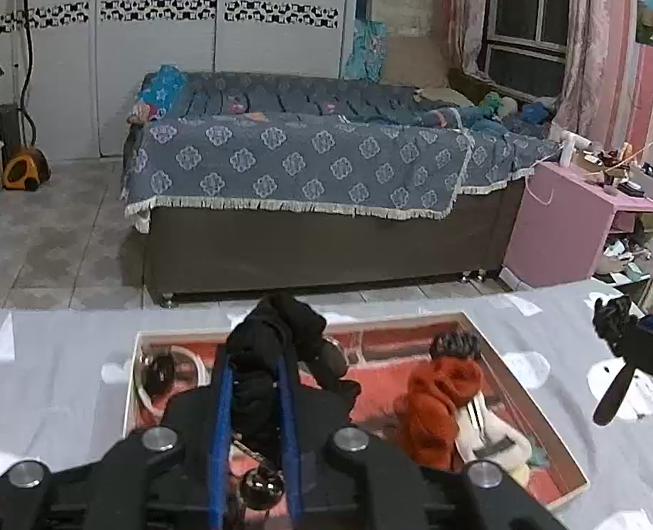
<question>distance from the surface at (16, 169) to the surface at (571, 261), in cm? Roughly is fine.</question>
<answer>Approx. 330 cm.</answer>
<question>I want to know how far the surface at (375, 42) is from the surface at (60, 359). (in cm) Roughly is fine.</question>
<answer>Approx. 357 cm.</answer>
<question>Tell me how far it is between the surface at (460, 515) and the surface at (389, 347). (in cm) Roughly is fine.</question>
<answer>Approx. 37 cm.</answer>
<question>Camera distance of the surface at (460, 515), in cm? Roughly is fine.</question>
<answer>Approx. 7 cm.</answer>
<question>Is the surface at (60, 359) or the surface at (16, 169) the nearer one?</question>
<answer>The surface at (60, 359).</answer>
